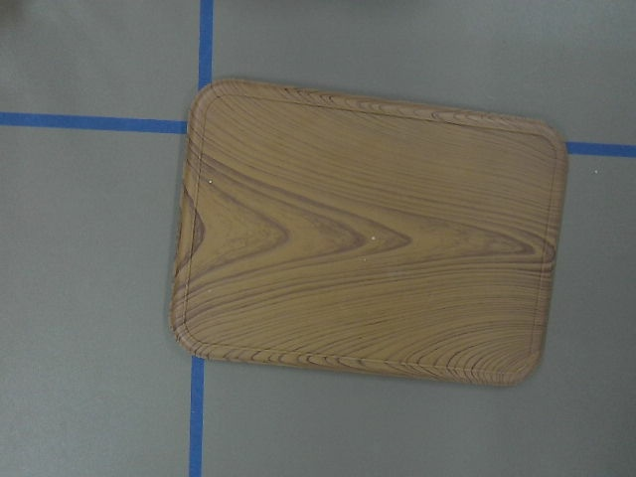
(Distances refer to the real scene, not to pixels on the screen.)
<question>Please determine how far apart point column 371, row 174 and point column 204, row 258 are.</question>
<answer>14.7 centimeters</answer>
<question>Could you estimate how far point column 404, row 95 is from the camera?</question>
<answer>37.1 centimeters</answer>
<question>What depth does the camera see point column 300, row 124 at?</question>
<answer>36.1 centimeters</answer>
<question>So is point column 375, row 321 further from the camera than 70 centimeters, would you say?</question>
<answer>No</answer>
